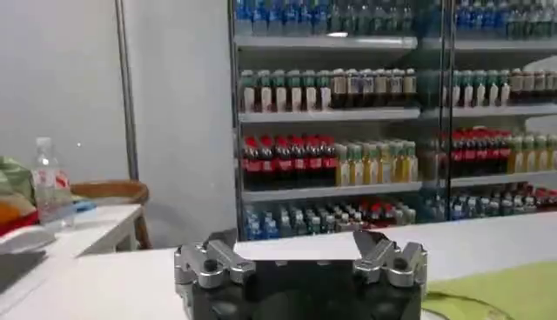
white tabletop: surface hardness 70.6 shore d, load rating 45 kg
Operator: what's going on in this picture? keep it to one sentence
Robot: a gripper is held over a white tabletop, with shelves full of bottled drinks behind it, a plain pale wall to the left and a yellow-green item on the right.
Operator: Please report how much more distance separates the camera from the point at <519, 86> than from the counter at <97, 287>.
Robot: 1.08m
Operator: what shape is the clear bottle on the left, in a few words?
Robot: a cylinder with a narrower neck
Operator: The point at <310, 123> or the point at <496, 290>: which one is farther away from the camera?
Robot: The point at <310, 123>
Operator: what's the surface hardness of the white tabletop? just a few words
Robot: 70.6 shore d
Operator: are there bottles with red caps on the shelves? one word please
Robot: yes
